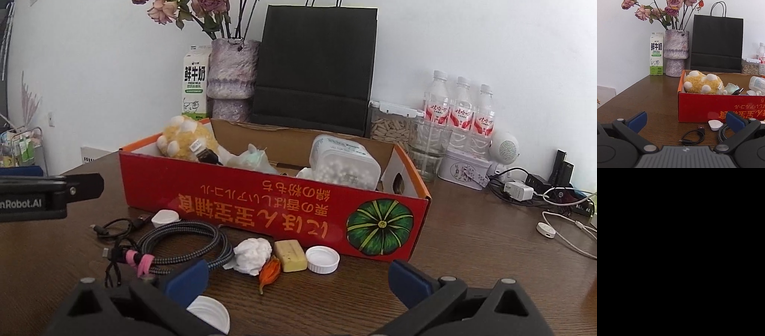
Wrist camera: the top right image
<question>What's the distance between the green-and-white milk carton located at [656, 53] and the black paper bag located at [717, 43]?</question>
<answer>about 0.315 m</answer>
<question>What depth does the camera see the spot at pixel [697, 59] at?</question>
<answer>about 0.589 m</answer>
<question>So how far away from us is the black paper bag located at [717, 43] in this picture?</question>
<answer>about 0.554 m</answer>
<question>The green-and-white milk carton located at [656, 53] — depth?</question>
<answer>about 0.628 m</answer>
<question>Tell me the distance between the camera and the spot at pixel [653, 139].</question>
<answer>about 0.205 m</answer>
